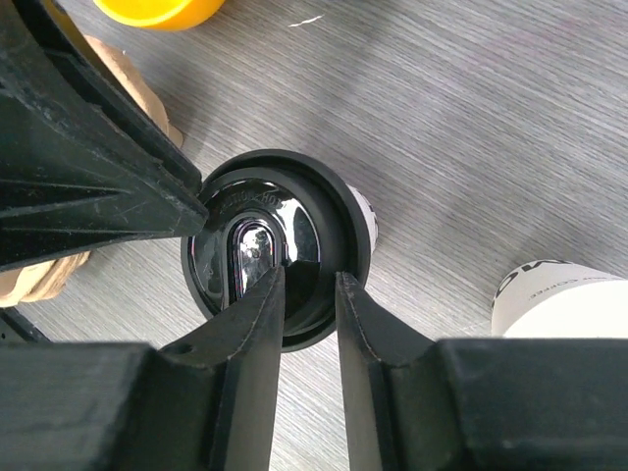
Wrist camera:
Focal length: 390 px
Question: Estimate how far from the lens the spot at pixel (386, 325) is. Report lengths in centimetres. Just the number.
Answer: 9.1

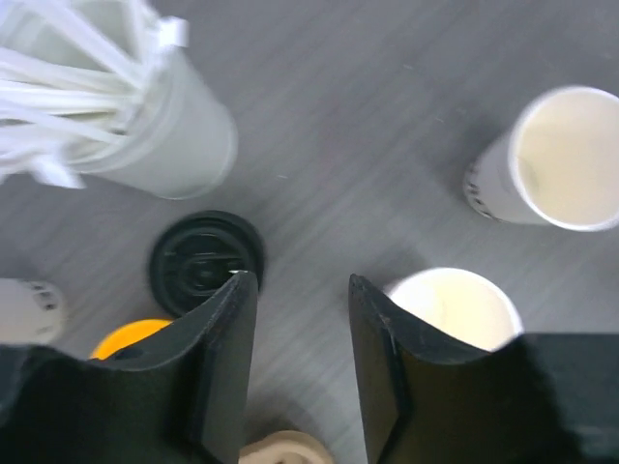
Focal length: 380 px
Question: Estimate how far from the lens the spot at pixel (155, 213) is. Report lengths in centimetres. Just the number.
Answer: 35.1

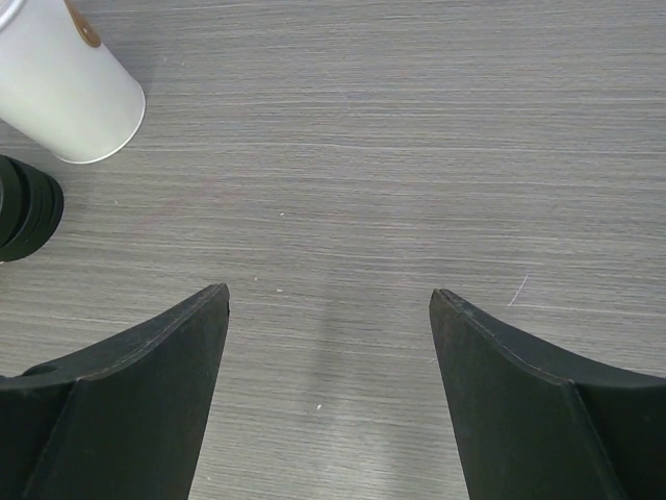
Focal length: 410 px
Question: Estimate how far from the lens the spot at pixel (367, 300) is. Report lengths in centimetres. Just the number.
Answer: 30.6

